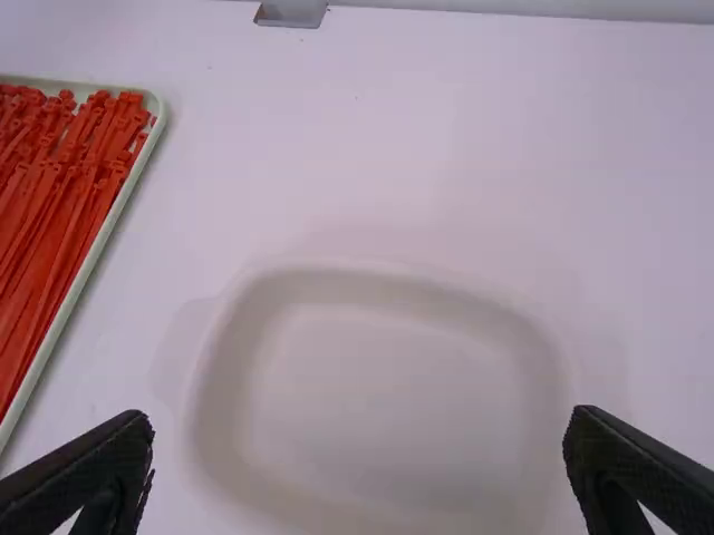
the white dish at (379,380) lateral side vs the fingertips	Right.
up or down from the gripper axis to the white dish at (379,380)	Down.
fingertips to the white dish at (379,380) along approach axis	13.0 cm.
